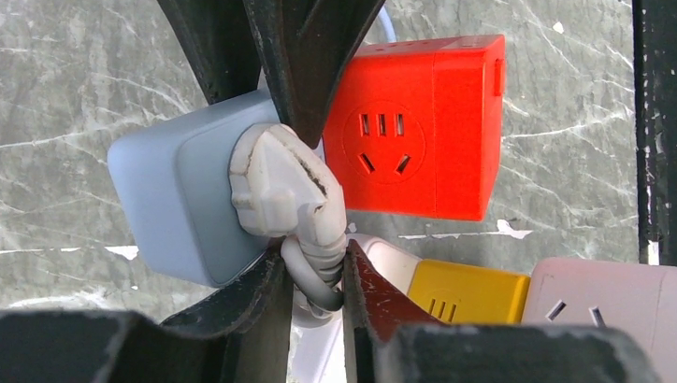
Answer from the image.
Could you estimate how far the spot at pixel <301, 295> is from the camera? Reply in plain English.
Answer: Looks like 127 mm.
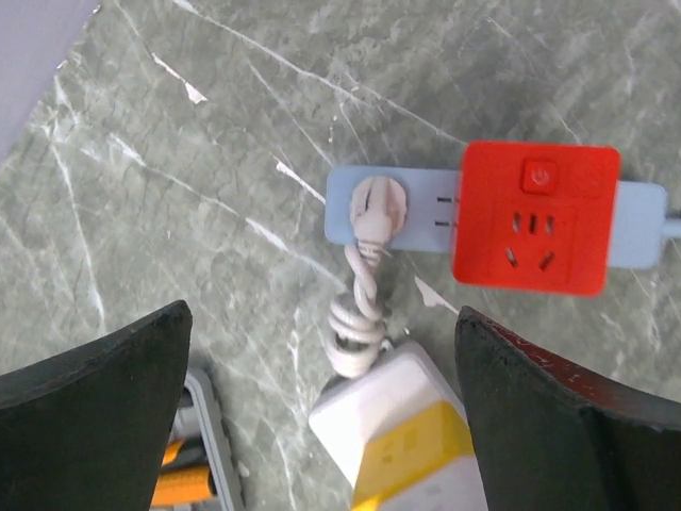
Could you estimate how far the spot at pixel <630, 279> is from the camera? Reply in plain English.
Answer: Looks like 258 mm.
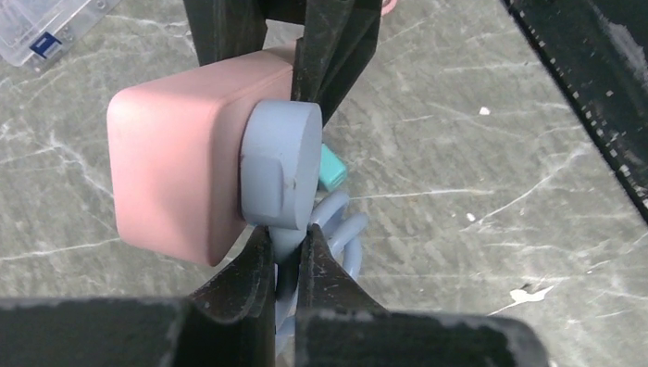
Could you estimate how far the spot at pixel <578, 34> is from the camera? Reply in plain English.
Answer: Looks like 402 mm.
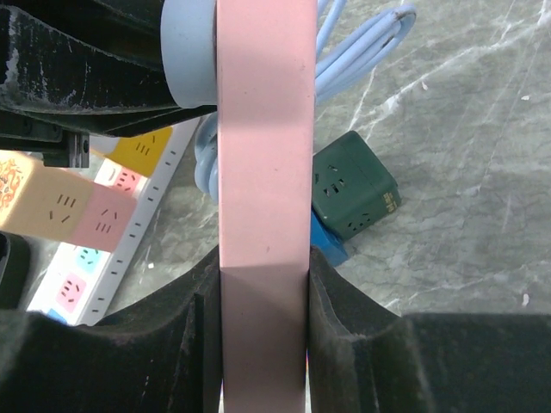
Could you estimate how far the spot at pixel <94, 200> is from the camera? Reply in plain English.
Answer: Looks like 333 mm.
